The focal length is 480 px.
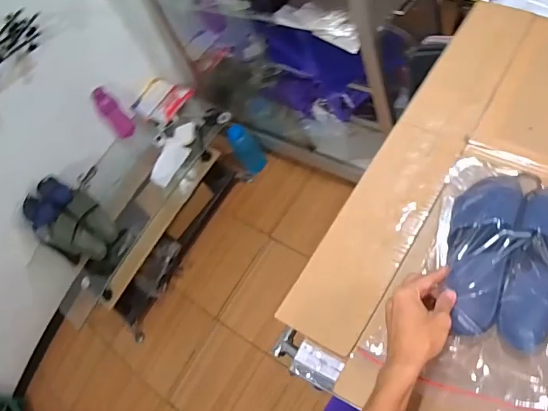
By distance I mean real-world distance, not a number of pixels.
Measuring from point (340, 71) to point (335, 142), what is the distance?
16.89 inches

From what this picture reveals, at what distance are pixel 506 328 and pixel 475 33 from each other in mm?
555

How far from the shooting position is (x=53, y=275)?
1.922 m

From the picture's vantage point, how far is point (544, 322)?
0.496m

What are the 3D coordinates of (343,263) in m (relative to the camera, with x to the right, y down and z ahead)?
(0.100, 0.085, 0.686)

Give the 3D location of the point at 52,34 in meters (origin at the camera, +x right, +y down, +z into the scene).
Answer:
(-0.858, -0.588, 1.539)

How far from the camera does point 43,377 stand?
1.933 meters

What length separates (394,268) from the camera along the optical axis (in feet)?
2.105

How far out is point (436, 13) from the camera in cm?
130.3

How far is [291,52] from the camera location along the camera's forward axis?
57.16 inches

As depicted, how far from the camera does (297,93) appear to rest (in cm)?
167.5

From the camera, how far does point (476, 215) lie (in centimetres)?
56.6

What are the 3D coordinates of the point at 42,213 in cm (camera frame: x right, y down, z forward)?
(-87.0, 3.5, 160.5)

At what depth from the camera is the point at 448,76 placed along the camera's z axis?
76.3 centimetres
